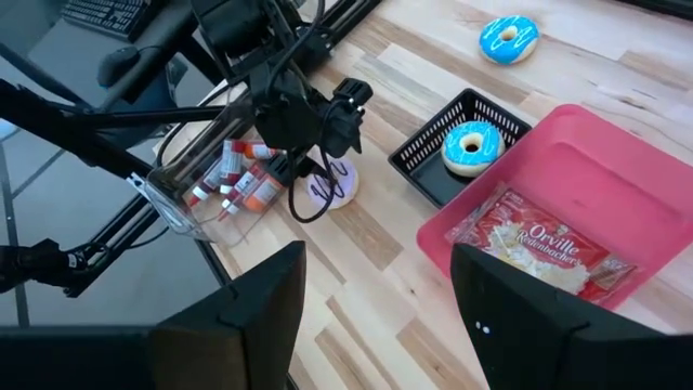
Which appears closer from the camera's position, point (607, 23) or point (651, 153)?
point (651, 153)

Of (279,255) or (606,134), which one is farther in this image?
(606,134)

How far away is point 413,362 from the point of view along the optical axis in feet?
1.412

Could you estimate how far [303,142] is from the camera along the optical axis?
0.410m

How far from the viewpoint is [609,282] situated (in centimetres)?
37.1

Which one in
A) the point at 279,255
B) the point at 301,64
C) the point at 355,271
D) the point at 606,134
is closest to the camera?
the point at 279,255

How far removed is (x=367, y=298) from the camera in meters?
0.483

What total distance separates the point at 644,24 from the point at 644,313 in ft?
1.326

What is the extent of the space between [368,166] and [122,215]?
521mm

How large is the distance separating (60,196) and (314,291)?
2770mm

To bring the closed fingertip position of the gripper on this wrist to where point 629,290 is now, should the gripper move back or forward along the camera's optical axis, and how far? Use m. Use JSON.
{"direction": "forward", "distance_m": 0.233}

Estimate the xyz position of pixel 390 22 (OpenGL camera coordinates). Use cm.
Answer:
(8.4, 34.4, -68.8)

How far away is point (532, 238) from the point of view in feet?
1.385

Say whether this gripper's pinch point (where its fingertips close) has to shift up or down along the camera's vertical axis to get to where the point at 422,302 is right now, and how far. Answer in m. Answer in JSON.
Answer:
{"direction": "down", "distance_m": 0.117}

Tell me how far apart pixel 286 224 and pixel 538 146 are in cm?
38.7

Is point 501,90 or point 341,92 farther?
point 501,90

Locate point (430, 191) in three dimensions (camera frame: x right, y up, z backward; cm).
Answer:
(12.1, 0.9, -51.1)

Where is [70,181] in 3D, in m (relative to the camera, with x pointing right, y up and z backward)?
(-1.968, 0.116, -2.485)

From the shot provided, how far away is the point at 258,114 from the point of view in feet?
1.174

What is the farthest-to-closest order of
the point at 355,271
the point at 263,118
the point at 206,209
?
the point at 206,209, the point at 355,271, the point at 263,118

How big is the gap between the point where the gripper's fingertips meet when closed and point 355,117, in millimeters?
330

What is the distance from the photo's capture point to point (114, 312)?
6.008 ft

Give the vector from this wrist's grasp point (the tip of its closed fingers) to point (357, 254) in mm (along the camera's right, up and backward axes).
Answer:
(5, -64, -406)

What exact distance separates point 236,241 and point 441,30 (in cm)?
51.9

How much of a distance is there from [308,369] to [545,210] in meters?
0.370

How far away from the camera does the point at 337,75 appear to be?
0.680 m

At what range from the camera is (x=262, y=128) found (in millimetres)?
370
